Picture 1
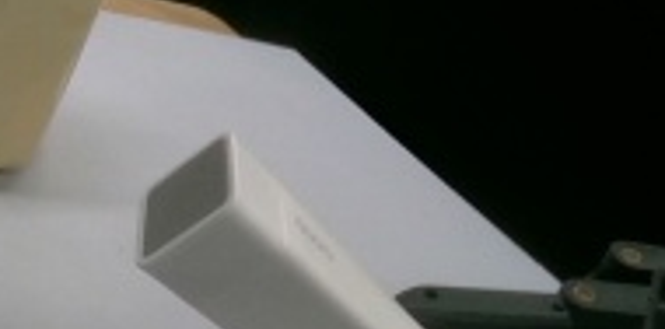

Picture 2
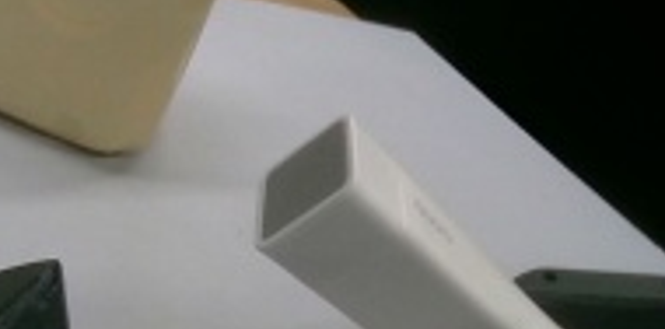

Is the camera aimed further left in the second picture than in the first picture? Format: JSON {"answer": "yes"}
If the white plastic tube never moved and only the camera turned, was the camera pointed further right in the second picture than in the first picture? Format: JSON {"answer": "no"}
